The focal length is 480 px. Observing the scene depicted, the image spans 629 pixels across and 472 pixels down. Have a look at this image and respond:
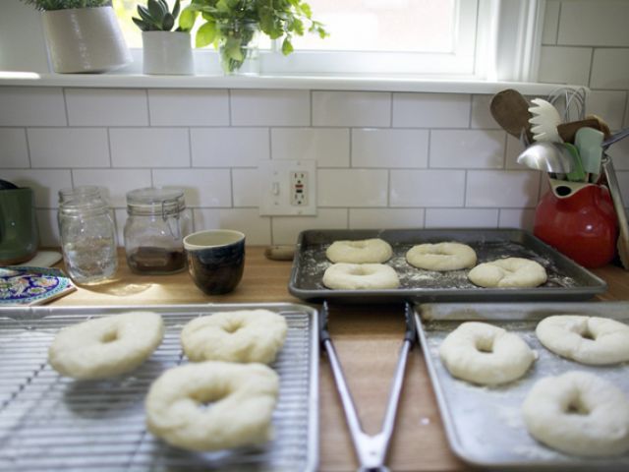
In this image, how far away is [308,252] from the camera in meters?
1.05

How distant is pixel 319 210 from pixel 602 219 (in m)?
0.58

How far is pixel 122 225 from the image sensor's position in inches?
43.8

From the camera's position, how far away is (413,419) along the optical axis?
0.55 metres

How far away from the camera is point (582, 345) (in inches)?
25.7

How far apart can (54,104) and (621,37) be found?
1.24 meters

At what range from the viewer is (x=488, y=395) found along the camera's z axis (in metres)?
0.58

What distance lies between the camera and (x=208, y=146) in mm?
1069

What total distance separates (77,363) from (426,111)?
839 mm

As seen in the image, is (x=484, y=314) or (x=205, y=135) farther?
(x=205, y=135)

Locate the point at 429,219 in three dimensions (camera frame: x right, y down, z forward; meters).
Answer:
(0.27, -0.04, 1.13)

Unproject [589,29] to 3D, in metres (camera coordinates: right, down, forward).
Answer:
(0.60, -0.45, 1.04)

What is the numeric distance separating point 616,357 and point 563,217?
398 mm

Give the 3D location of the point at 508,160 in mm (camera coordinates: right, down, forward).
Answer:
(442, -171, 1094)

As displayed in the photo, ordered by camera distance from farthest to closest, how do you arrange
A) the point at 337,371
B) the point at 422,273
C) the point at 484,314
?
the point at 422,273
the point at 484,314
the point at 337,371

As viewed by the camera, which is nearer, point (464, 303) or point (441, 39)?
point (464, 303)

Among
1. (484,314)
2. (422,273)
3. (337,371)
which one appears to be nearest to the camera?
(337,371)

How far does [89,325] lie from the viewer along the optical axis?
2.22 feet

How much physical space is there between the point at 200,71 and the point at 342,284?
0.66 metres

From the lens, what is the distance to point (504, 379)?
0.60 m

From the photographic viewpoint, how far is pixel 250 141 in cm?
107

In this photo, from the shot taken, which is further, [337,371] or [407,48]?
[407,48]

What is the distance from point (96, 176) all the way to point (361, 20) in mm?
717
